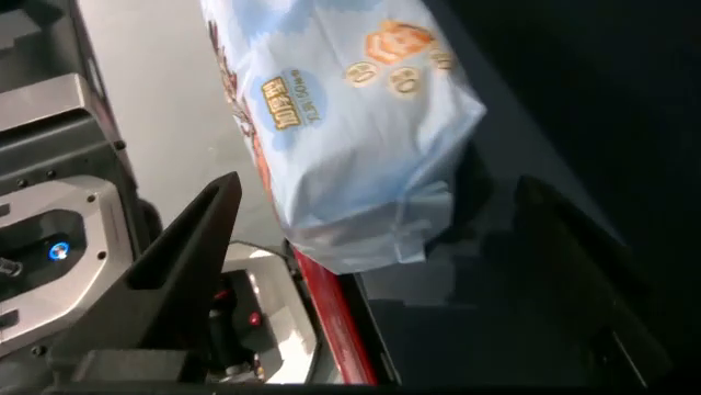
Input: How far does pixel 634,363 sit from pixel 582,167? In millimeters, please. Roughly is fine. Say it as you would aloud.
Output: One hundred fifty millimetres.
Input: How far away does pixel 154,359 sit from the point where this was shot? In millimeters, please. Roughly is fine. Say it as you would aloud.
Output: Sixty-one millimetres.
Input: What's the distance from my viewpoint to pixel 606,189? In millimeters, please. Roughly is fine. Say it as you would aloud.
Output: One hundred eighty-six millimetres.
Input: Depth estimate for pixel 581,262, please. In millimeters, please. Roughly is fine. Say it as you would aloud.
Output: Eighty-seven millimetres.
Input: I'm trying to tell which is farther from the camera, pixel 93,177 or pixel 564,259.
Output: Pixel 93,177.
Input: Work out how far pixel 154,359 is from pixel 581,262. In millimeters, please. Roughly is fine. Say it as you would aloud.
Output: Ninety-four millimetres.
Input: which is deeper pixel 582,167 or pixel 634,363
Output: Pixel 582,167.
